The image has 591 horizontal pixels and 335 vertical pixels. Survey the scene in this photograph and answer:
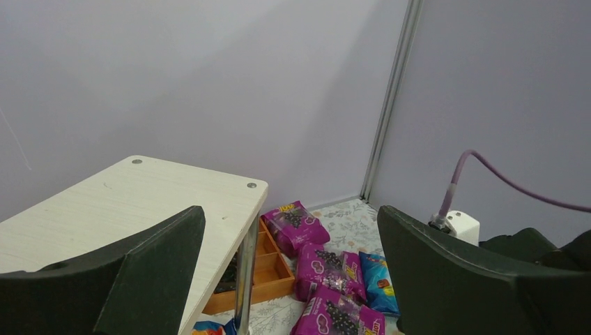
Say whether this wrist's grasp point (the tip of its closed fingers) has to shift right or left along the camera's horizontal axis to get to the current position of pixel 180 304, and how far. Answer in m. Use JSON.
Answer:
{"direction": "left", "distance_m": 0.043}

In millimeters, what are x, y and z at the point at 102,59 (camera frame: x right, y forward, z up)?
(-364, 555, 208)

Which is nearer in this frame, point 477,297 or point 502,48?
point 477,297

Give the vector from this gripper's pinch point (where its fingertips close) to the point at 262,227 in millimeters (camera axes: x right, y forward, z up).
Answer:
(-91, 662, -133)

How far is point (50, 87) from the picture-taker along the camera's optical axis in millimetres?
530

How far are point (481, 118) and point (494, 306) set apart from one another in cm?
87.0

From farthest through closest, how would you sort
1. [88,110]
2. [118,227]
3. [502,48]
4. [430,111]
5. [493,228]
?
[430,111], [493,228], [502,48], [88,110], [118,227]

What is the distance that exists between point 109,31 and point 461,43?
84.1 centimetres

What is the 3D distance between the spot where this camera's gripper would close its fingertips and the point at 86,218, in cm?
23.5

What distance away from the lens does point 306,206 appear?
1.02 meters

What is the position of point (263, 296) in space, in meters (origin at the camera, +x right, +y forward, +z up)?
(-0.072, 0.632, -0.267)

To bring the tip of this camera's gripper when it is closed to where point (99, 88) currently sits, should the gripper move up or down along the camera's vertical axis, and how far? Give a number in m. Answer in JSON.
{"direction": "up", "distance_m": 0.176}

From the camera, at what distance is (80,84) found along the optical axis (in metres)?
0.55

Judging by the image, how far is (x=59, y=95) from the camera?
541 mm

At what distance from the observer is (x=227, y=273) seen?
2.076 ft

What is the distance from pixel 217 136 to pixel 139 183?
40.8 cm

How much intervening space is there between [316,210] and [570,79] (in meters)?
0.72

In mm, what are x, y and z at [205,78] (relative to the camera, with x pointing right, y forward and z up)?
(-207, 673, 208)

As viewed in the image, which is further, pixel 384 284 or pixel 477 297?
pixel 384 284

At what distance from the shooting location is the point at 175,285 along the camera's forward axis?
4.42 inches

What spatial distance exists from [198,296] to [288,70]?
2.183ft

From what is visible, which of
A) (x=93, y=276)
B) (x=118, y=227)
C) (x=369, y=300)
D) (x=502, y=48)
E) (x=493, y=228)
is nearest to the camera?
(x=93, y=276)

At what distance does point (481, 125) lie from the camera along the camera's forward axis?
794 millimetres

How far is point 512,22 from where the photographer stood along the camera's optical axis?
705 millimetres

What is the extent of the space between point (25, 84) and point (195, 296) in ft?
1.79

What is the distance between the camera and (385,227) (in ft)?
0.45

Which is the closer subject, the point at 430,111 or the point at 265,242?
the point at 265,242
